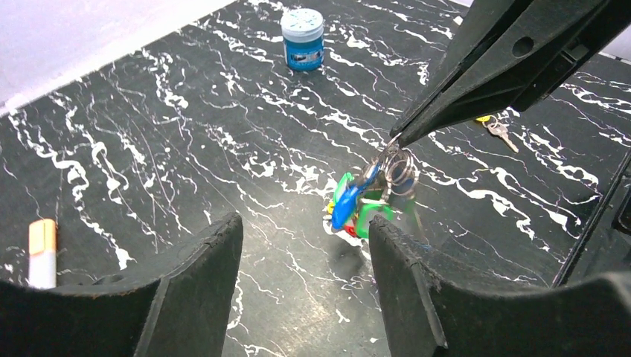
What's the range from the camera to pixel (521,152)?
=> About 41.3 centimetres from the camera.
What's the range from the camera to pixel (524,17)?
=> About 15.0 centimetres from the camera.
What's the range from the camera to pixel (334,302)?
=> About 31.6 centimetres from the camera.
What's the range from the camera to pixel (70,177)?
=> About 41.8 centimetres from the camera.
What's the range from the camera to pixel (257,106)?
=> About 48.0 centimetres from the camera.
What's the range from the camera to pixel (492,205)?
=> About 37.1 centimetres from the camera.
